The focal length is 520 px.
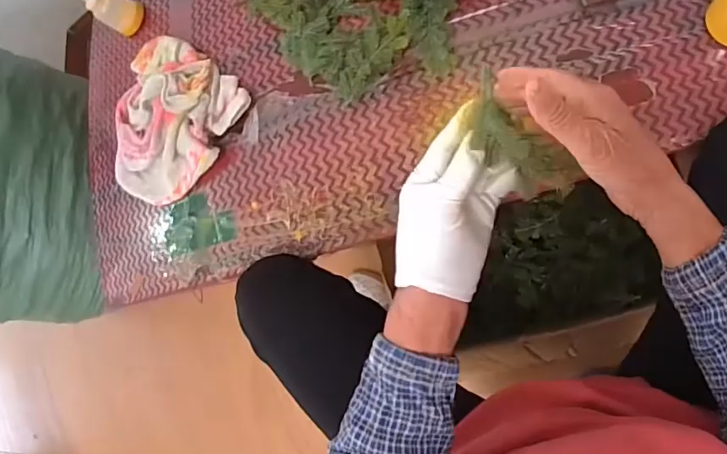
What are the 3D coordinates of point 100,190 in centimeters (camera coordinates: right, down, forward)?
(-45.8, -4.8, 80.9)

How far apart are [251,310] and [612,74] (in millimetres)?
461

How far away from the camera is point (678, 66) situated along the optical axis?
434mm

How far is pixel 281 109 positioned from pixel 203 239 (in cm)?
20.6

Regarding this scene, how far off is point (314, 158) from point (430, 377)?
1.043 ft

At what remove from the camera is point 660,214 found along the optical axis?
0.296 metres

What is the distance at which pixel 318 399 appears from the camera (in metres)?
0.541

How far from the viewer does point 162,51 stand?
27.78 inches

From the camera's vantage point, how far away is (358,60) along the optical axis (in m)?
0.541

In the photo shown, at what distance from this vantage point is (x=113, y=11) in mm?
739

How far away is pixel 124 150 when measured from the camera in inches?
29.57

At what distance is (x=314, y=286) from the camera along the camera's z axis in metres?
0.593

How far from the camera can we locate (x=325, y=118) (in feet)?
1.975

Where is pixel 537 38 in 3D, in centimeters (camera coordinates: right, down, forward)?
(17.7, -19.9, 49.7)

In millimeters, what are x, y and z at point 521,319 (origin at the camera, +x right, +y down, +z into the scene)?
(223, 136, 720)
